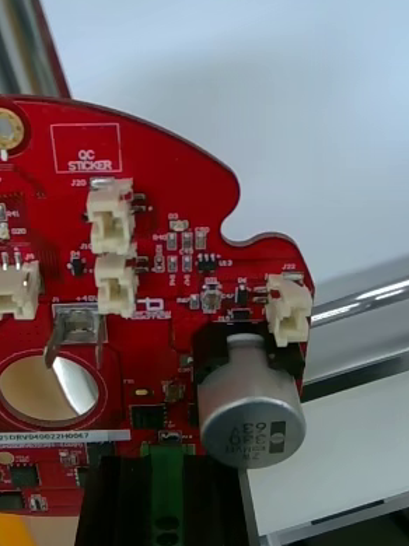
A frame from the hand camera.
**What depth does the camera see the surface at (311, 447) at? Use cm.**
29.8

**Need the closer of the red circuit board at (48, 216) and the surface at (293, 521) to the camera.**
red circuit board at (48, 216)

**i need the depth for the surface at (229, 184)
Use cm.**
9.0

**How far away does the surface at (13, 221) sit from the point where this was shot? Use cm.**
8.9

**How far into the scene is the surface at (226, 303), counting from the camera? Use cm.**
10.1

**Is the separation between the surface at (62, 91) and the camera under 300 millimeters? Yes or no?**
Yes.

